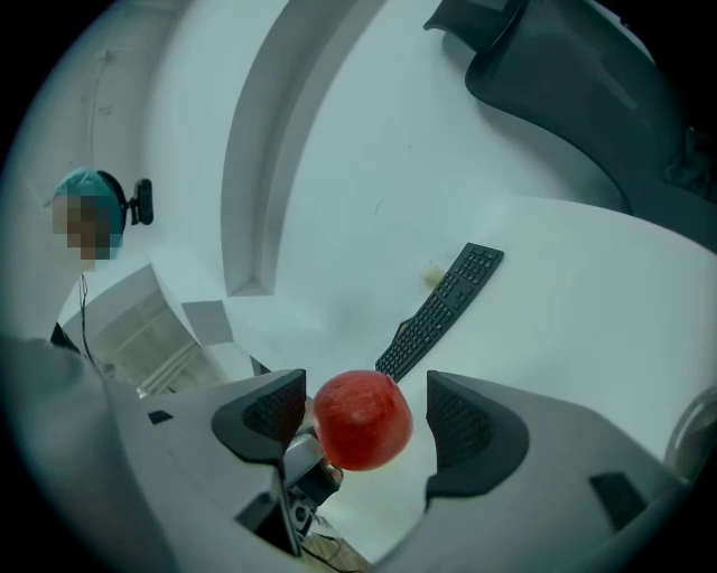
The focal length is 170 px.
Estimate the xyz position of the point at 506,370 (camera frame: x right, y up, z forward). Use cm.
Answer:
(17.9, -10.4, 15.7)

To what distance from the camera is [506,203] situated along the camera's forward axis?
0.319 m

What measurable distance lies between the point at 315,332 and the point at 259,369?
1166 millimetres

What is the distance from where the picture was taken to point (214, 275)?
2.107 ft

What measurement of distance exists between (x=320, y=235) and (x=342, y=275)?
6.17 inches

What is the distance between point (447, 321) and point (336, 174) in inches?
18.82

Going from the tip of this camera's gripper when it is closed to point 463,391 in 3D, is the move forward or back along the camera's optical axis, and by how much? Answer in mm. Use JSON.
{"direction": "back", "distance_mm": 49}

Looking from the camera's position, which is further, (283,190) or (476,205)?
(283,190)

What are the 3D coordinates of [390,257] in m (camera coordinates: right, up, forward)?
(0.089, 0.086, 0.503)

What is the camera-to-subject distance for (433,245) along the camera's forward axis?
1.448 feet

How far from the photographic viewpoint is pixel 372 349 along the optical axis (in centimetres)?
73.2

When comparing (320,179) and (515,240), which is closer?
(515,240)

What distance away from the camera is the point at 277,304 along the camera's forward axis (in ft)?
2.536

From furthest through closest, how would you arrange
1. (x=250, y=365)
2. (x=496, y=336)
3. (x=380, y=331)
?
1. (x=250, y=365)
2. (x=380, y=331)
3. (x=496, y=336)

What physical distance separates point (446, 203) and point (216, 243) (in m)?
0.779

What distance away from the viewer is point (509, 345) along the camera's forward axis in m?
0.175

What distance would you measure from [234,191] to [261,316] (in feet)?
1.716

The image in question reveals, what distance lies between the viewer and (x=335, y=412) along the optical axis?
0.069 metres

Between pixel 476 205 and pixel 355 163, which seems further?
pixel 355 163

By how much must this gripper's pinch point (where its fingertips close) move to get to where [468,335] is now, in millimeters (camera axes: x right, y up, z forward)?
(196, -33, 156)

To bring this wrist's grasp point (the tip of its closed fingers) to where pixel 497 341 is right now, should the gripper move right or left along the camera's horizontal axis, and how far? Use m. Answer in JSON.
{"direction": "right", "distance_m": 0.202}

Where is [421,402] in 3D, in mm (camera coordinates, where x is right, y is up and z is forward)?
(114, -217, 271)

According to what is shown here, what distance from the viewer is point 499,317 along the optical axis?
0.712 feet

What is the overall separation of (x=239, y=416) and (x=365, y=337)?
693mm

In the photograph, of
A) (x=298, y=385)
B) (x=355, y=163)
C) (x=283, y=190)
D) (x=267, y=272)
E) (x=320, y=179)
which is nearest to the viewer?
(x=298, y=385)

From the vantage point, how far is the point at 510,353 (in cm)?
16.7

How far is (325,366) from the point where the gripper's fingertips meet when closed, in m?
0.649
